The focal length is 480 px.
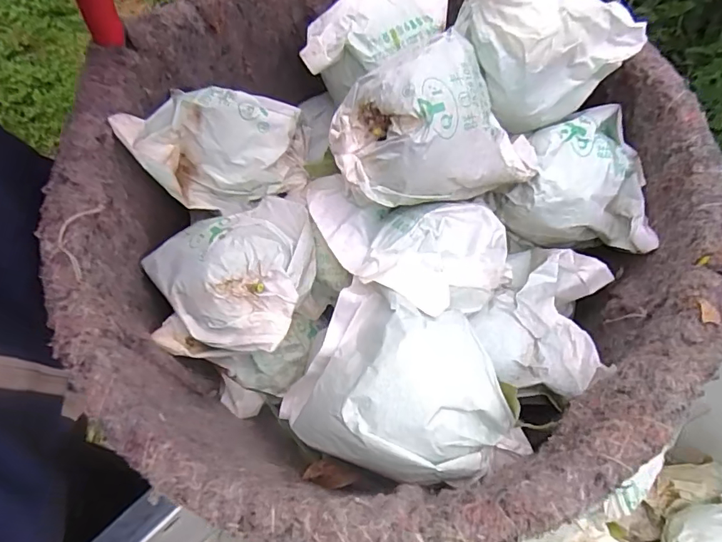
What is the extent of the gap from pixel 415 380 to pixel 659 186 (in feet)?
0.68

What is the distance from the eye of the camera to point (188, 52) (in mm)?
333

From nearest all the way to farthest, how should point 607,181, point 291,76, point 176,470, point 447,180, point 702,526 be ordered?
point 176,470 < point 447,180 < point 607,181 < point 291,76 < point 702,526

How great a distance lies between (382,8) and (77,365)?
289mm

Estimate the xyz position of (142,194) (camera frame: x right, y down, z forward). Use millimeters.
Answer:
(-150, -52, 330)

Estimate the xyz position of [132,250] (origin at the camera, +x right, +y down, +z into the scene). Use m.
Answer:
(-0.148, -0.014, 0.311)

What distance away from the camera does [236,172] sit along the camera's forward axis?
33.0 cm

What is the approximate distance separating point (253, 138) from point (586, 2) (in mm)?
222

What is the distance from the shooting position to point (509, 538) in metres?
0.19

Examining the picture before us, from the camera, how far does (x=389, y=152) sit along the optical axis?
276 mm

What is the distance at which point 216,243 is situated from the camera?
0.29 metres

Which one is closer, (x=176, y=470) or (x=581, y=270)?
(x=176, y=470)

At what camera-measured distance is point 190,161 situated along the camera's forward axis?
329 millimetres

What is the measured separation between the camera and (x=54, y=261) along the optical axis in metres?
0.24

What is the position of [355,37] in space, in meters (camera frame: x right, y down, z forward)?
(-0.004, -0.157, 0.322)

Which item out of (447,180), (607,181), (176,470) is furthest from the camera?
(607,181)

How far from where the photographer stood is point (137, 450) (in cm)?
20.6

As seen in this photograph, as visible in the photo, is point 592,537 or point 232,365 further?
point 592,537

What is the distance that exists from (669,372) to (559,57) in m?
0.19

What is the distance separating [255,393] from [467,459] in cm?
16.1

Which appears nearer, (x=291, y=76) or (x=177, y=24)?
(x=177, y=24)

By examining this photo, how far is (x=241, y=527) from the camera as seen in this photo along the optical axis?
194 millimetres

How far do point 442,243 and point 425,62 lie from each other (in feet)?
0.34
